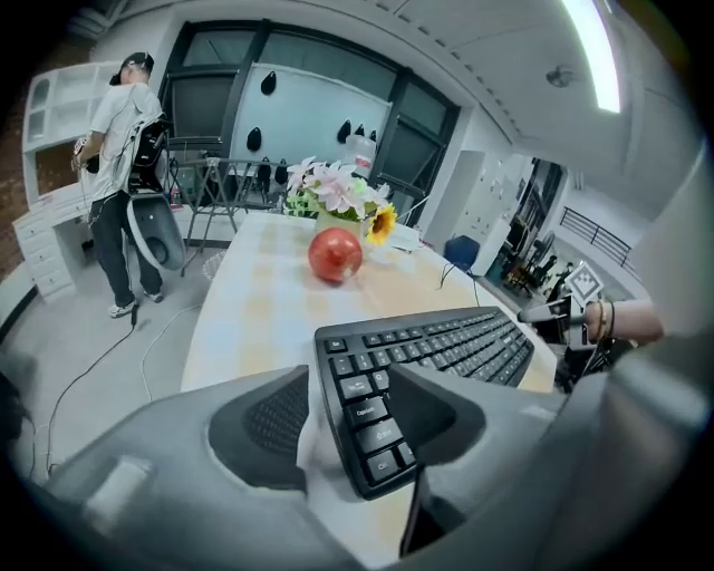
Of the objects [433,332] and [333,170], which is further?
[333,170]

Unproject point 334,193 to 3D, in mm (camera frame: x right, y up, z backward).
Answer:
(-32, 144, -250)

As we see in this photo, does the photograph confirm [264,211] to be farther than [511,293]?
No

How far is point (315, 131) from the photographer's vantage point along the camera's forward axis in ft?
4.709

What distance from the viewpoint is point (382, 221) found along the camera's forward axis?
0.319 metres

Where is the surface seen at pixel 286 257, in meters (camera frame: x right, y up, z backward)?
(-0.121, 0.048, -0.289)

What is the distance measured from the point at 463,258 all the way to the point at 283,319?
6.732 feet

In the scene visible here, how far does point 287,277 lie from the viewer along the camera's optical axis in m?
0.243

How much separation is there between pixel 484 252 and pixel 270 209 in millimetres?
3120

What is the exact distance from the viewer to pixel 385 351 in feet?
0.487

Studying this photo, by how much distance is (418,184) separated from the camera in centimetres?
227.7

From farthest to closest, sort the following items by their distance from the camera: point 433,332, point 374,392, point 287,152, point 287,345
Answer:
point 287,152, point 433,332, point 287,345, point 374,392

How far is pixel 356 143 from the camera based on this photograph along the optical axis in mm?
1225

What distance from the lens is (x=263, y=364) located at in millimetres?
129

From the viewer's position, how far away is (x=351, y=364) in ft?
0.430

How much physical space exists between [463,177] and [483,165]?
292 mm

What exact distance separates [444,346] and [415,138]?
8.652 feet
